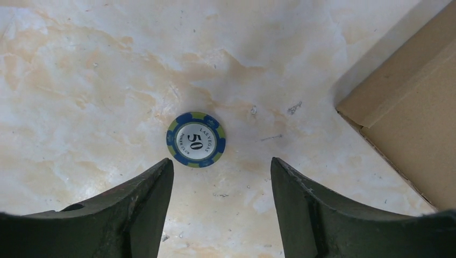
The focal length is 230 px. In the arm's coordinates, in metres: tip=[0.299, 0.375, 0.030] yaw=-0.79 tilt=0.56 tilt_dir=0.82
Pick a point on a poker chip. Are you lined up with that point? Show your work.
Poker chip: at (195, 134)
Going straight down, the gripper lands at: (222, 155)
Error right in the image ≈ -0.018 m
Error up in the image ≈ 0.015 m
Image right, in the arm's axes = (cos(yaw), sin(yaw)) = (cos(-0.79), sin(-0.79)) = (0.704, -0.710)
Image up, in the arm's axes = (-sin(yaw), cos(yaw)) = (0.710, 0.704)
Move = error right * image right + error up * image up = -0.018 * (0.704, -0.710) + 0.015 * (0.710, 0.704) = (-0.002, 0.023) m
Target = tip + move = (0.299, 0.375) + (-0.002, 0.023) = (0.297, 0.398) m
Length of the move = sqrt((-0.002)^2 + 0.023^2) = 0.023 m
Lined up (within 0.02 m)? 0.023 >= 0.02, so no
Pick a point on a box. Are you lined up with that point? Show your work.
Box: at (401, 123)
Going straight down, the gripper lands at: (222, 155)
Error right in the image ≈ 0.116 m
Error up in the image ≈ 0.025 m
Image right, in the arm's axes = (cos(yaw), sin(yaw)) = (cos(-0.79), sin(-0.79)) = (0.704, -0.710)
Image up, in the arm's axes = (-sin(yaw), cos(yaw)) = (0.710, 0.704)
Move = error right * image right + error up * image up = 0.116 * (0.704, -0.710) + 0.025 * (0.710, 0.704) = (0.099, -0.065) m
Target = tip + move = (0.299, 0.375) + (0.099, -0.065) = (0.398, 0.310) m
Length of the move = sqrt(0.099^2 + (-0.065)^2) = 0.118 m
Lined up (within 0.02 m)? 0.118 >= 0.02, so no
